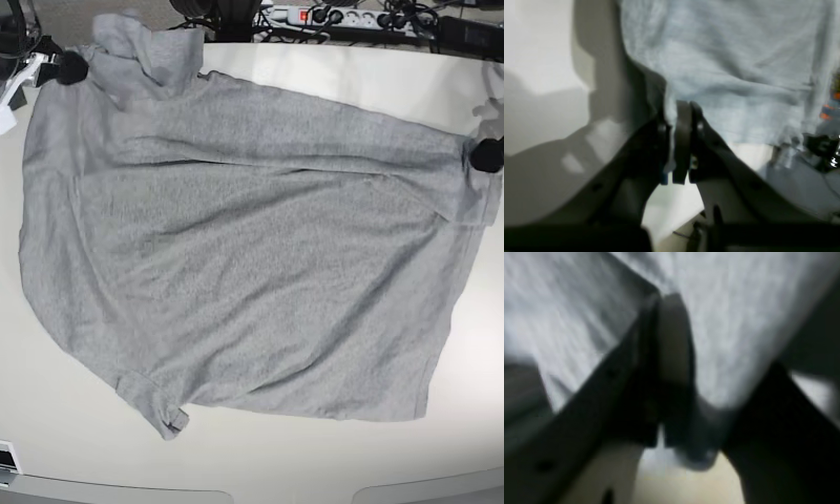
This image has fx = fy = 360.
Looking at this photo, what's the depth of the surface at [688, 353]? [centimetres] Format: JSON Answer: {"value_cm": 9.4}
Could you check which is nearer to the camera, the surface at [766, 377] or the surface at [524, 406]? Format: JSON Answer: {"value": "surface at [766, 377]"}
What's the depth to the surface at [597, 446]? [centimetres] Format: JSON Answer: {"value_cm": 6.6}
